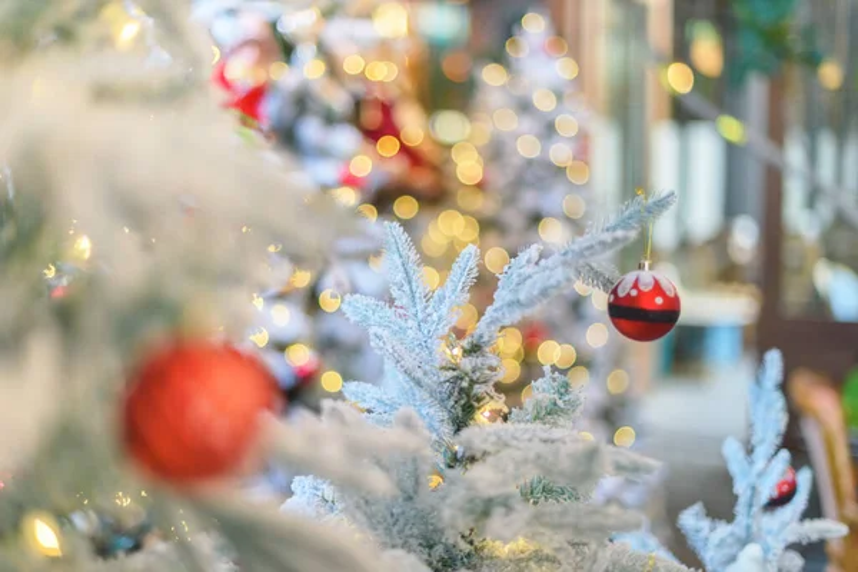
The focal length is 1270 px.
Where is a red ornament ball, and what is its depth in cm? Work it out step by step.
Location: (196, 411)
Endpoints: (129, 454), (263, 366)
Apparent size = sqrt((263 - 129)^2 + (454 - 366)^2) = 160 px
True size ≈ 8.0 cm
Distance from the camera = focal length * true size / apparent size = 1270 * 8.0 / 160 = 63.5 cm
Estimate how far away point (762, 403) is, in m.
1.162
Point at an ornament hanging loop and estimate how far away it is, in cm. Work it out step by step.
Location: (648, 232)
Endpoints: (641, 188), (648, 269)
Apparent size = sqrt((648 - 641)^2 + (269 - 188)^2) = 81 px
True size ≈ 7.4 cm
Distance from the camera = focal length * true size / apparent size = 1270 * 7.4 / 81 = 116.0 cm
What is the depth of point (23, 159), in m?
0.616
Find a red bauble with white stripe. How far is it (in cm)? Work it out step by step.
Location: (644, 305)
Endpoints: (642, 262), (645, 341)
Apparent size = sqrt((645 - 642)^2 + (341 - 262)^2) = 79 px
True size ≈ 6.4 cm
Distance from the camera = focal length * true size / apparent size = 1270 * 6.4 / 79 = 102.9 cm
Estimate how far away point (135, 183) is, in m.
0.610
